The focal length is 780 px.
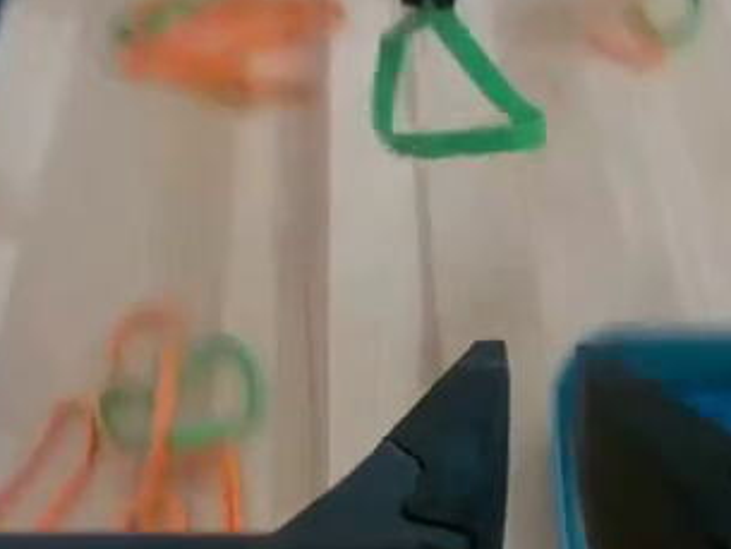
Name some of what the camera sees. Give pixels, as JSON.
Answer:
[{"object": "green rubber band", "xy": [451, 97]}]

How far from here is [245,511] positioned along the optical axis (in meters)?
0.306

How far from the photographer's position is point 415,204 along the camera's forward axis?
1.239 feet

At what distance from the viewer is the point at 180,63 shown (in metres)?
0.431

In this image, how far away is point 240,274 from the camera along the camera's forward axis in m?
0.362

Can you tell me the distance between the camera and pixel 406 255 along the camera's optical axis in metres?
0.363

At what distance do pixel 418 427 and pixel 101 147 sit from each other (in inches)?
14.31

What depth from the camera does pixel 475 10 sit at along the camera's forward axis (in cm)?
45.1

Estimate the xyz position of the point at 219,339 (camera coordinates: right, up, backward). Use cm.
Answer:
(-6.1, -2.7, -34.5)

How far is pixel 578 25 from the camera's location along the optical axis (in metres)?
0.441

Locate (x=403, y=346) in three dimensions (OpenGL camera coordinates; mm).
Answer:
(17, -31, -339)

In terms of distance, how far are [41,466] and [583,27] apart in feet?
1.162

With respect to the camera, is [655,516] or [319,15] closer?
[655,516]

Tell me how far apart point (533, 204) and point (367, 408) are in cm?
13.0

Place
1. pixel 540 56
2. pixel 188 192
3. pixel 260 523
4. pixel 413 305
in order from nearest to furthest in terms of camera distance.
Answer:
pixel 260 523, pixel 413 305, pixel 188 192, pixel 540 56

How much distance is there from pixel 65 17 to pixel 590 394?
444 mm

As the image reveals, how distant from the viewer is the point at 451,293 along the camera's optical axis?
0.351m
